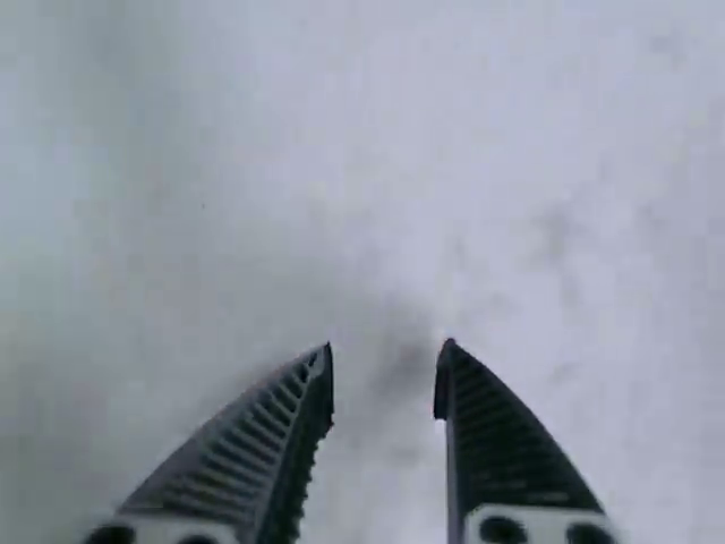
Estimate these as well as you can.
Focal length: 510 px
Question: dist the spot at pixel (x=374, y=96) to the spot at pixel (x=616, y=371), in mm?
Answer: 93 millimeters

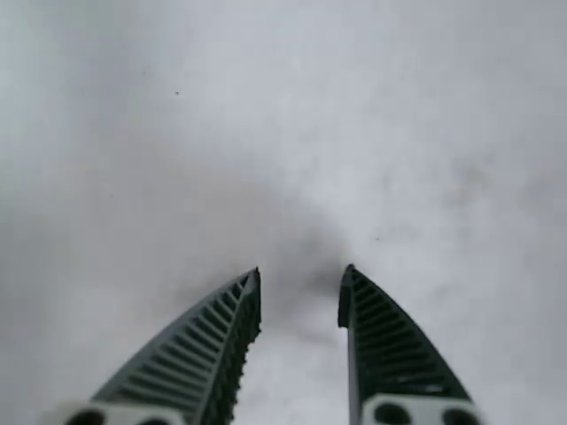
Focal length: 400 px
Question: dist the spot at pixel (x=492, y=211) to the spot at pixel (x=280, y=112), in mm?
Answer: 74 millimeters

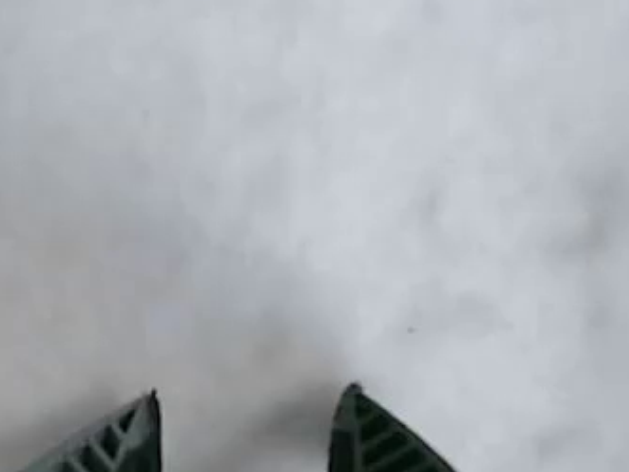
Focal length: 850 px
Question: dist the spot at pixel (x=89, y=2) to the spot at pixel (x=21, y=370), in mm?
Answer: 57 millimeters

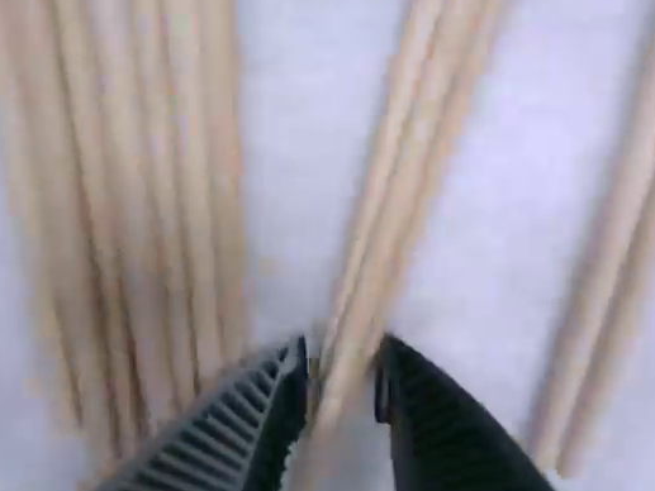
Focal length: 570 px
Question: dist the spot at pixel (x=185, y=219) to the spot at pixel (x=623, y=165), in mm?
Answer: 92 millimeters

